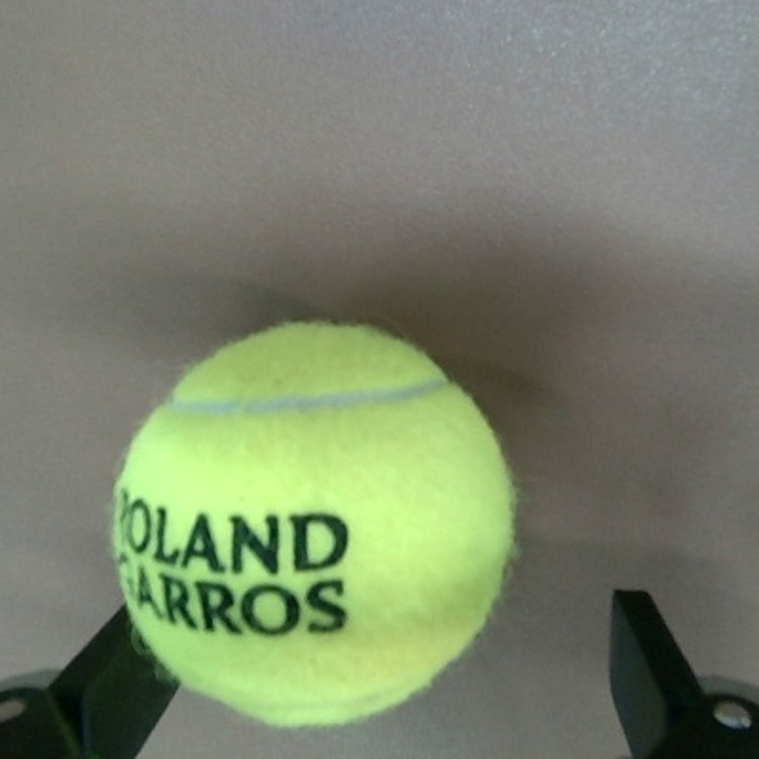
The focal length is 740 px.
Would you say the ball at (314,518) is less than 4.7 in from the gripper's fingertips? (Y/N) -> Y
